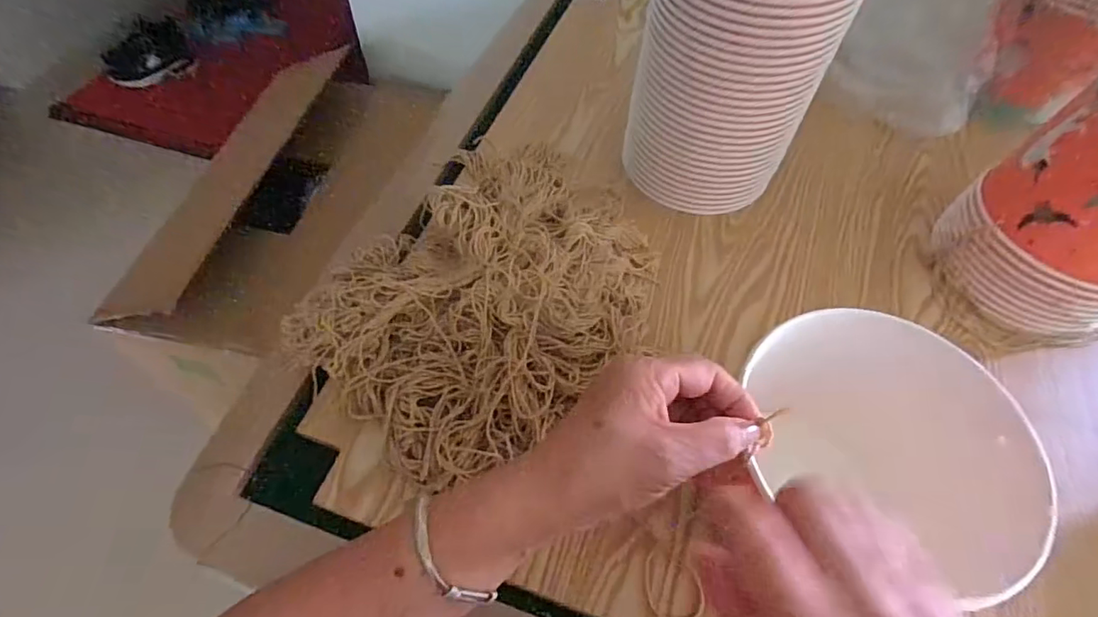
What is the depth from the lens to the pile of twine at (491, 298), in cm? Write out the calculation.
Edges: (367, 420), (613, 202)
True span across the line of sight ≈ 28.6 cm
Apparent span = √((613 − 367)² + (420 − 202)²) = 329 px
Focal length ≈ 540 px
Distance from the camera = focal length × true span / apparent span = 540 × 28.6 / 329 = 46.9 cm
